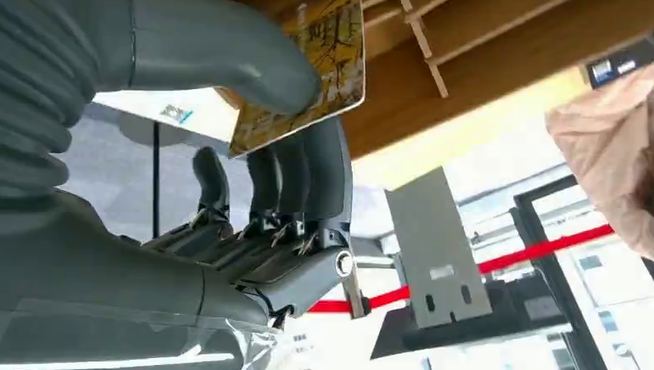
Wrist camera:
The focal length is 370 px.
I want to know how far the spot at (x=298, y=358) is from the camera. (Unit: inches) Maybe 127.2 inches.
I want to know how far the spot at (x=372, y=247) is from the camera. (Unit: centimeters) About 373.6 centimeters.
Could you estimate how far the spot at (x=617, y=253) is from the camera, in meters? Somewhere near 3.058 meters.
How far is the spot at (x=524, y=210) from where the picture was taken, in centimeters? The camera is 315.5 centimeters from the spot at (x=524, y=210).
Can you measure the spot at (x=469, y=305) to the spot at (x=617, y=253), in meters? They're about 2.912 meters apart.
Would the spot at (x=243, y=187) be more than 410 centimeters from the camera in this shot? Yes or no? No.
